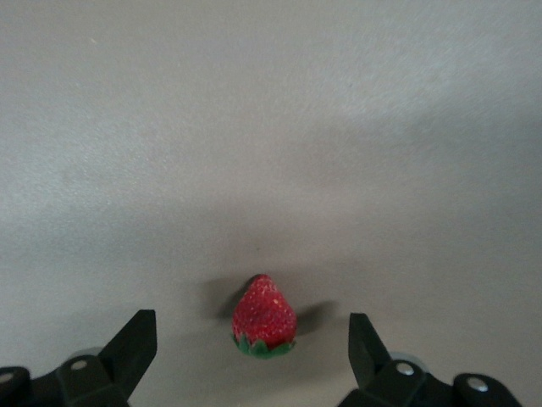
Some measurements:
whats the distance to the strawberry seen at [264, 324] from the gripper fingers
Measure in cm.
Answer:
approx 2.0 centimetres
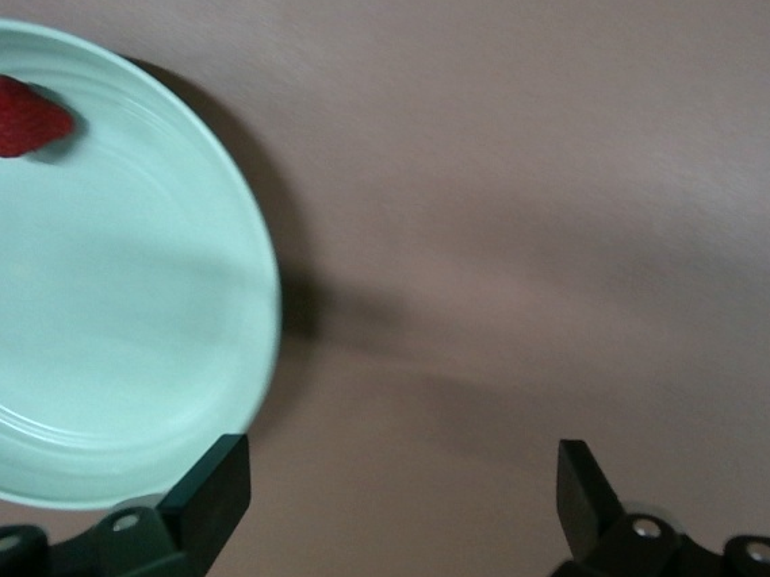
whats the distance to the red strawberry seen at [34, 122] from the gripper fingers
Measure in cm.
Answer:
approx 18.9 centimetres
